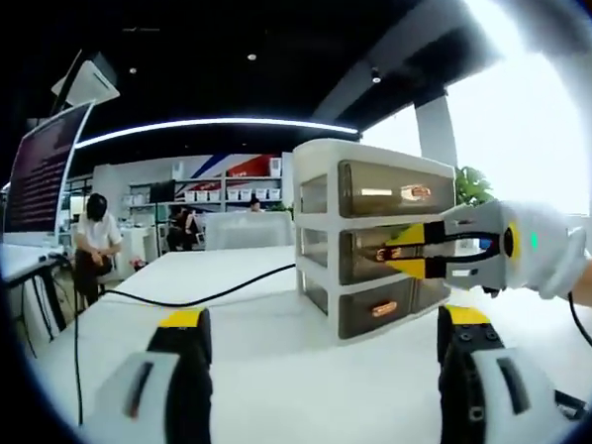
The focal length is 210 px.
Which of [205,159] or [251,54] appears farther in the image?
[205,159]

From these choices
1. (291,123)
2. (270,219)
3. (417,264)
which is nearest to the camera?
(417,264)

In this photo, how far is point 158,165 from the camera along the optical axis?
14.087ft

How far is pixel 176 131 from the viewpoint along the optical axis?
12.036ft

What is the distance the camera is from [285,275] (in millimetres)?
518

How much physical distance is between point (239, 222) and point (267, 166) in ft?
14.813

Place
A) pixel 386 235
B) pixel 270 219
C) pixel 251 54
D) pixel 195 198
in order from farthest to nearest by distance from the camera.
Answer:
pixel 195 198 → pixel 251 54 → pixel 270 219 → pixel 386 235

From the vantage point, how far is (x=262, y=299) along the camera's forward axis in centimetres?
36.0

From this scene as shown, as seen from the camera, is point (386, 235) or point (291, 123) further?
point (291, 123)

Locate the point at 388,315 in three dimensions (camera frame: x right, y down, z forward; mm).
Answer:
(115, 120, 227)

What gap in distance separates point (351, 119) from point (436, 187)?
13.523 ft

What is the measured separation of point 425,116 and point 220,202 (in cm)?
460.9

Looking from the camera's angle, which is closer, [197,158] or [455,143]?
[455,143]

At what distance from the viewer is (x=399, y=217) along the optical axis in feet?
0.735

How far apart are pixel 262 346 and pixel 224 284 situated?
0.822 feet

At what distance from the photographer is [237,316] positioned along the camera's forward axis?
292 millimetres

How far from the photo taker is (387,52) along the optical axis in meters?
1.622

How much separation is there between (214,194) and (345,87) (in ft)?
12.370

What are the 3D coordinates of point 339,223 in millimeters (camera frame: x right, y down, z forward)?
(44, 2, 208)

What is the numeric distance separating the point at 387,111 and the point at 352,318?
12.523 feet

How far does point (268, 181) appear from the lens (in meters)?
5.263

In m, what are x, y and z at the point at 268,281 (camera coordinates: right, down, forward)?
(-0.064, 0.138, 0.466)

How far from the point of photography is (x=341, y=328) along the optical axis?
21.2cm
